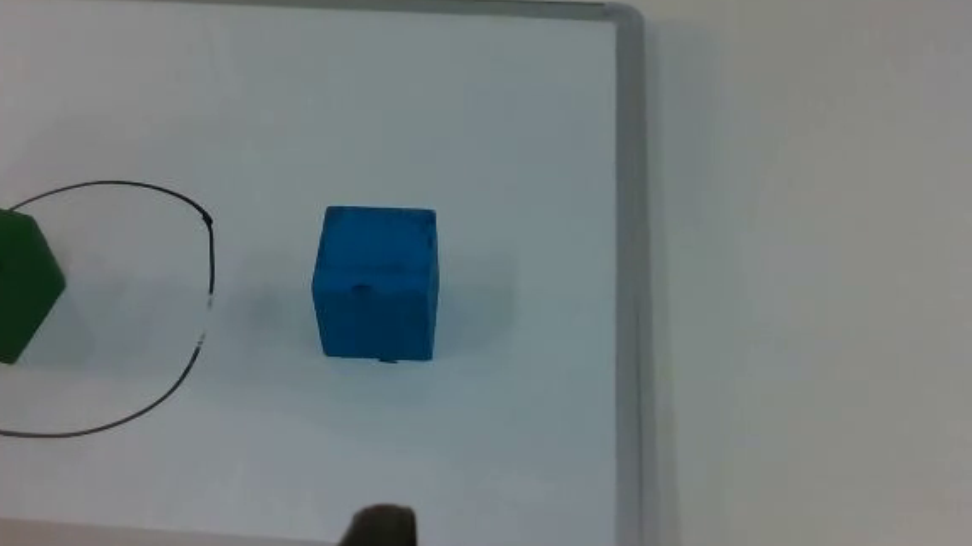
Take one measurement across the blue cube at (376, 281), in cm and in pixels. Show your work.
Real size ≈ 6.6 cm
Endpoints: (373, 357), (379, 208)
Size in the image = √((379 − 373)² + (357 − 208)²) = 149 px
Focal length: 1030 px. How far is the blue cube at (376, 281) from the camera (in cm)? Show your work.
Depth = focal length × real size ÷ size in the image = 1030 × 6.6 ÷ 149 = 45.6 cm
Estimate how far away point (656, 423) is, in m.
0.45
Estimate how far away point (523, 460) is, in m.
0.43
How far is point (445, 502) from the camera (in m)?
0.42
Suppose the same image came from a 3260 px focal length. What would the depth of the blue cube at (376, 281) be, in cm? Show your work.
Depth = focal length × real size ÷ size in the image = 3260 × 6.6 ÷ 149 = 144.4 cm
